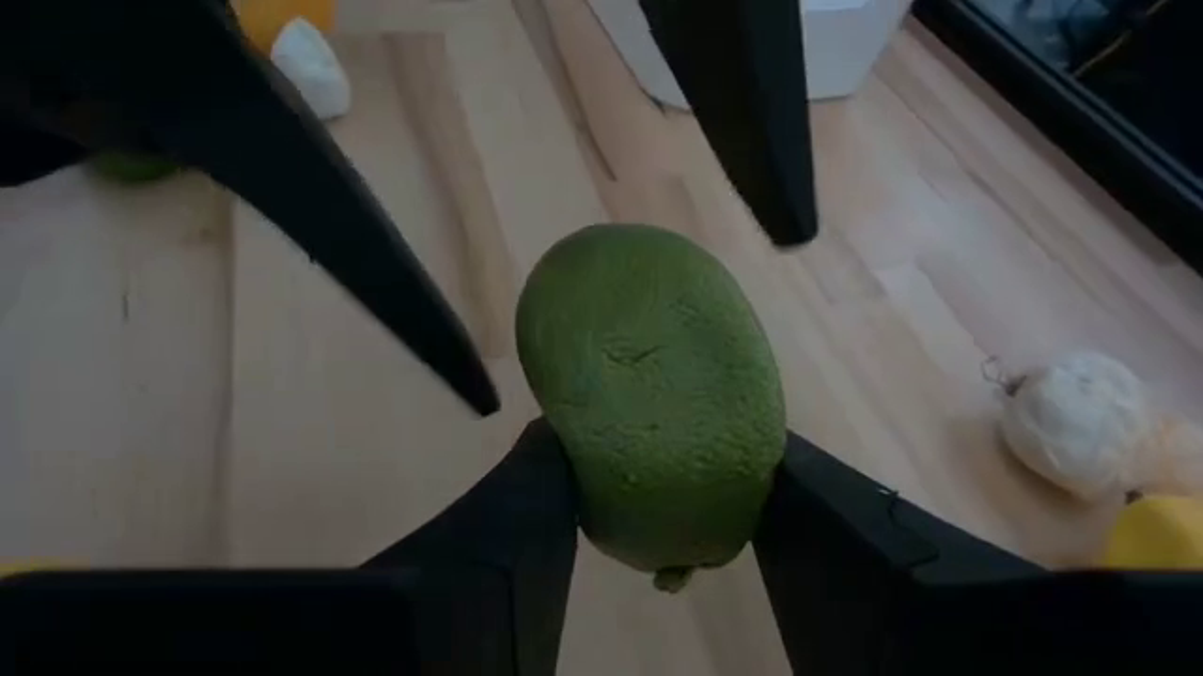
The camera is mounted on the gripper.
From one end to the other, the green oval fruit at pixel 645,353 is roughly 57 millimeters.
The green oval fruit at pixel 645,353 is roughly 34 millimeters across.
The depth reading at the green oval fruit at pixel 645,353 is 90 millimeters.
